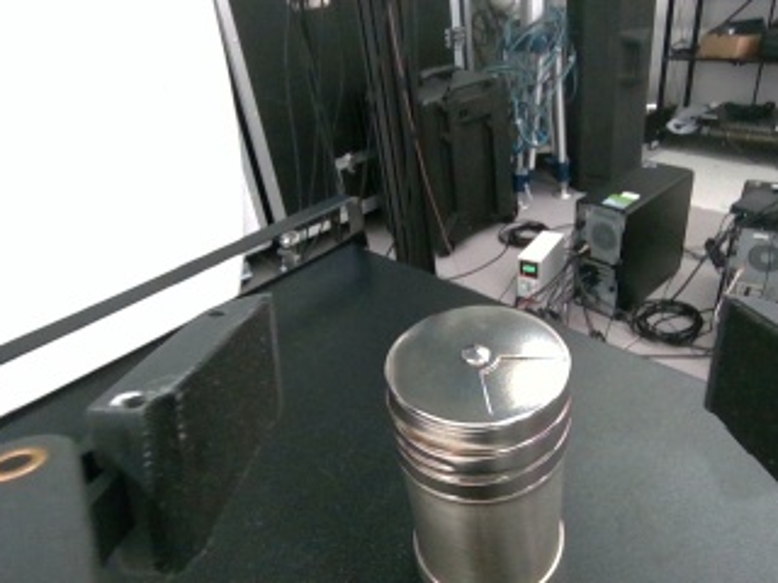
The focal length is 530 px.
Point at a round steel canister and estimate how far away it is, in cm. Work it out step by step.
Pixel: (477, 363)
Edges: (397, 444), (565, 444)
Apparent size = 565 − 397 = 168 px
Real size ≈ 3.6 cm
Depth = focal length × real size / apparent size = 530 × 3.6 / 168 = 11.4 cm
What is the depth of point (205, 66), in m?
1.537
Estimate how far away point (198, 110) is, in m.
1.559
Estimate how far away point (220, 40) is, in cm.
154.4
